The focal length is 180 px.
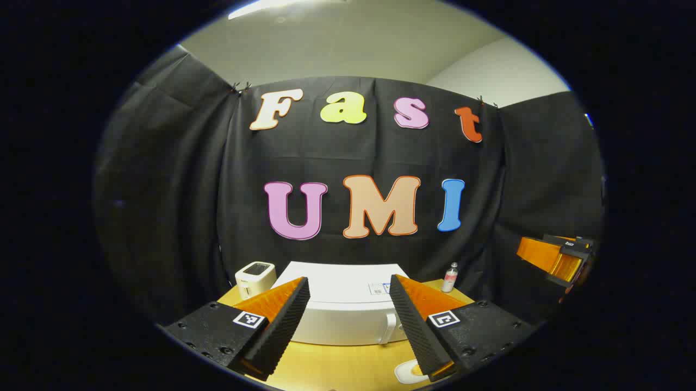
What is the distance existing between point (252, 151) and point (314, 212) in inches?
19.02

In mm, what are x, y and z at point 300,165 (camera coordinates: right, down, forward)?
(-217, -175, 760)

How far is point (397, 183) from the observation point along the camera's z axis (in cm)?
74.2

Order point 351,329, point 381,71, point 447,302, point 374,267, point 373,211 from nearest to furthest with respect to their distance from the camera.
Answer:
point 447,302 < point 351,329 < point 374,267 < point 373,211 < point 381,71

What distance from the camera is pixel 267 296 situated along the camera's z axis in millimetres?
97

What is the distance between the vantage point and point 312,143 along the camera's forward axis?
0.757 m

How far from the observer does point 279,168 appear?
2.509 feet

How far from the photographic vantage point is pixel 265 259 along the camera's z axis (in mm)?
766

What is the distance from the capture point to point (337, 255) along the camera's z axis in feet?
2.447

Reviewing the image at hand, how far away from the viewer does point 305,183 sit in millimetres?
752

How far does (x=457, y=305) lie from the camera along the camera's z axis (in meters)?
0.073

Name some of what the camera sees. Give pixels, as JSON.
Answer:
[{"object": "wooden table", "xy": [337, 369]}]

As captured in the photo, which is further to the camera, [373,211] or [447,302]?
[373,211]

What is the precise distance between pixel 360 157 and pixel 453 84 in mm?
1003

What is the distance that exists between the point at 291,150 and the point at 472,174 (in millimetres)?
956

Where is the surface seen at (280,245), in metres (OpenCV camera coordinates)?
(-0.327, 0.251, 0.771)

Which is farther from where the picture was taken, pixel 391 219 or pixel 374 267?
pixel 391 219

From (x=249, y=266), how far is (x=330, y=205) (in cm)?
47.7
